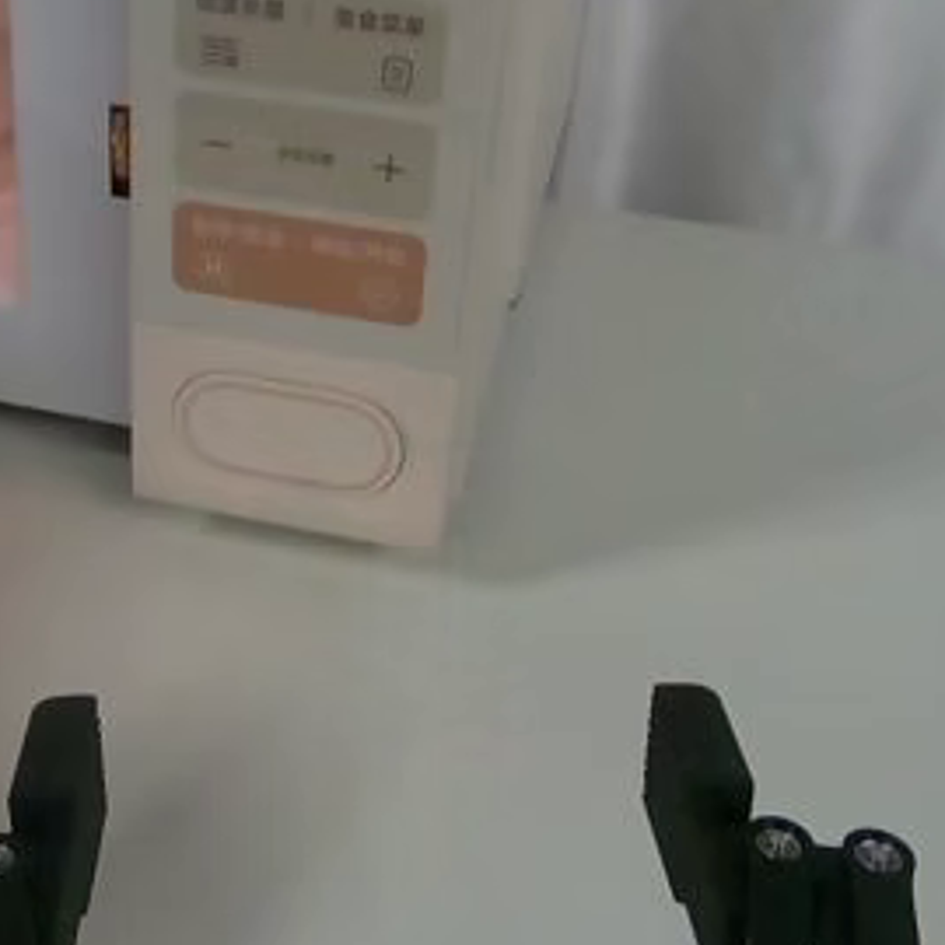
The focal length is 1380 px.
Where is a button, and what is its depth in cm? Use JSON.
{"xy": [295, 428], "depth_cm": 33.4}
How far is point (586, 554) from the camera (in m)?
0.367
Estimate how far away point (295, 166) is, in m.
0.304
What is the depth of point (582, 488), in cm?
39.4
